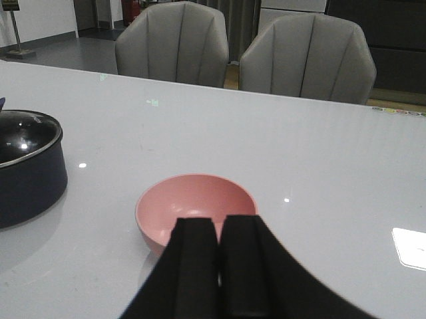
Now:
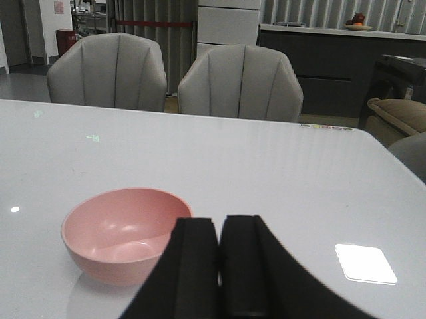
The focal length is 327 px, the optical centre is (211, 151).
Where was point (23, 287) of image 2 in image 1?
[100, 259]
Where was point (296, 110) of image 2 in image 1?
[366, 88]
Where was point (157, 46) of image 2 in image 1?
[221, 16]
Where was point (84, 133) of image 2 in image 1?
[150, 108]
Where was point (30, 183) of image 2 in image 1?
[104, 157]
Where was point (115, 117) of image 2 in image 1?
[178, 93]
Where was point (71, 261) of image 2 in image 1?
[141, 238]
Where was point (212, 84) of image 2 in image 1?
[275, 57]
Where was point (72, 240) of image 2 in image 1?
[143, 221]
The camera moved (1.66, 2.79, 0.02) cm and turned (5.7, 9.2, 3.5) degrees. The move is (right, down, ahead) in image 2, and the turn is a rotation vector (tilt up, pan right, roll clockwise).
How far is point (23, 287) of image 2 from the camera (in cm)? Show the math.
Match in image 1: (100, 259)
Lens distortion: small
Without the rotation = (100, 259) rotated by (-5.7, -9.2, -3.5) degrees = (40, 315)
Shift in y = 315 - 287 = 28 px
Pixels from centre = 315 - 151 = 164 px
Depth = (focal length * move down - pixels from centre * move ahead) / shift = (327 * 2.79 - 164 * 0.02) / 28 = (912.33 - 3.28) / 28 = 909.05 / 28 = 32.5 cm
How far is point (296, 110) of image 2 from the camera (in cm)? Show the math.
Match in image 1: (366, 88)
Lens distortion: small
Without the rotation = (366, 88) rotated by (-5.7, -9.2, -3.5) degrees = (301, 117)
Shift in y = 117 - 110 = 7 px, too small to triangulate
Depth: about 121.4 cm
